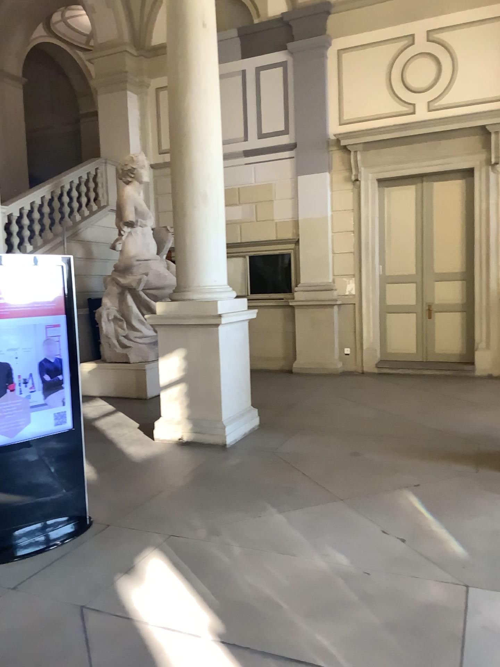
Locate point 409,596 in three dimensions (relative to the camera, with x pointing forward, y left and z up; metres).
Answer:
(2.72, -0.79, -1.33)

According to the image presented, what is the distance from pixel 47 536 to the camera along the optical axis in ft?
11.0

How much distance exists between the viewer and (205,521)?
12.1 ft

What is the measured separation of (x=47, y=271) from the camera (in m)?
3.54

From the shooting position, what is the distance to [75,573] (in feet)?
10.0

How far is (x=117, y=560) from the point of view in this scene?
3186mm

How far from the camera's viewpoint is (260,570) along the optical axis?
9.91 ft

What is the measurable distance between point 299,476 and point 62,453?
1.90 meters

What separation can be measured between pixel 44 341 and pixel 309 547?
2.10m

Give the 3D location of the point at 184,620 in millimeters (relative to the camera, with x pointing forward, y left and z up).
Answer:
(2607, 302, -1386)

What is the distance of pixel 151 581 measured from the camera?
2.94 meters

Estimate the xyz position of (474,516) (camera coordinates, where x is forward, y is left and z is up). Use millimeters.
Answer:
(3625, -1477, -1244)

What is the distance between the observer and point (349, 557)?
3.12 metres

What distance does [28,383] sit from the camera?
3535 millimetres

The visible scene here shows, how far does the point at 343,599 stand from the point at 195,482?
1.93m
